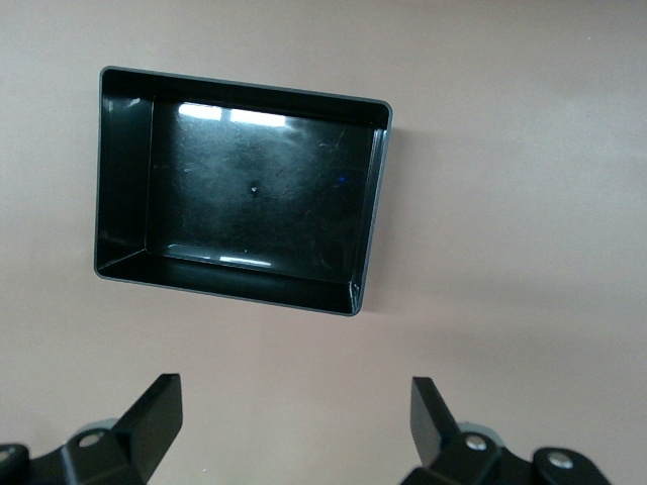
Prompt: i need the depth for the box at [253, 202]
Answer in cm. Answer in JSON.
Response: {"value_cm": 58.4}

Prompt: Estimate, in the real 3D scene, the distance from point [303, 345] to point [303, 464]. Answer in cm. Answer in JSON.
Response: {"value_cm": 21.6}

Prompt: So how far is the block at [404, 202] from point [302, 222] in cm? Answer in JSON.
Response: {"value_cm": null}

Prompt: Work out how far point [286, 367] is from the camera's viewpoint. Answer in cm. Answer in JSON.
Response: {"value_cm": 63.2}

